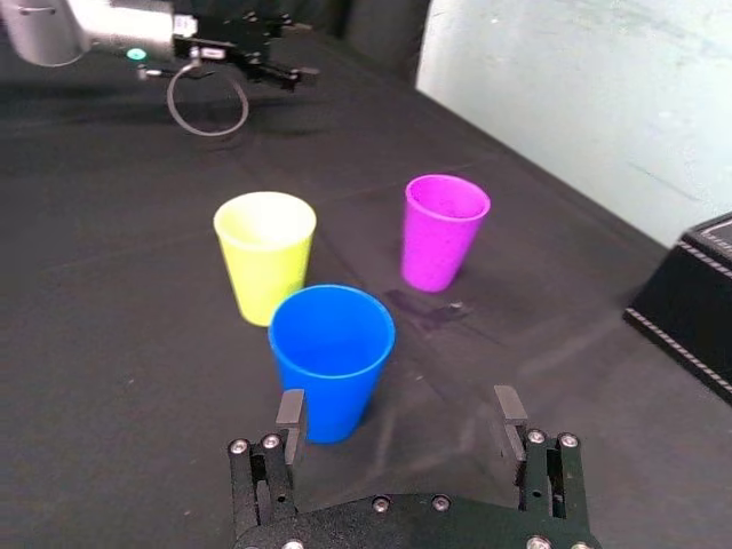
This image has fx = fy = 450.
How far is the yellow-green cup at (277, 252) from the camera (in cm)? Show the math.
Real span ≈ 5.8 cm
Edges: (226, 268), (310, 243)
Span in pixels = √((310 - 226)² + (268 - 243)²) = 88 px
Distance from the camera = focal length · real span / span in pixels = 450 · 5.8 / 88 = 29.7 cm
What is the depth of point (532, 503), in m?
0.139
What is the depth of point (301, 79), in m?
0.488
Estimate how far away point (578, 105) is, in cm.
80.1
